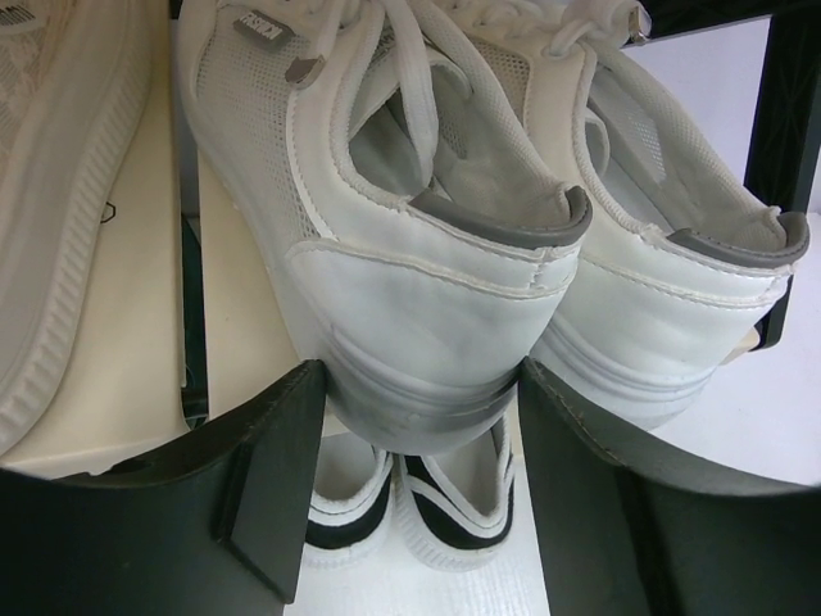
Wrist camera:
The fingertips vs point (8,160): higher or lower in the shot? lower
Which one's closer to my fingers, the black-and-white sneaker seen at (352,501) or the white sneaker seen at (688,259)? white sneaker
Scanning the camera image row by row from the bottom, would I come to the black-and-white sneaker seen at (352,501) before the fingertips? yes
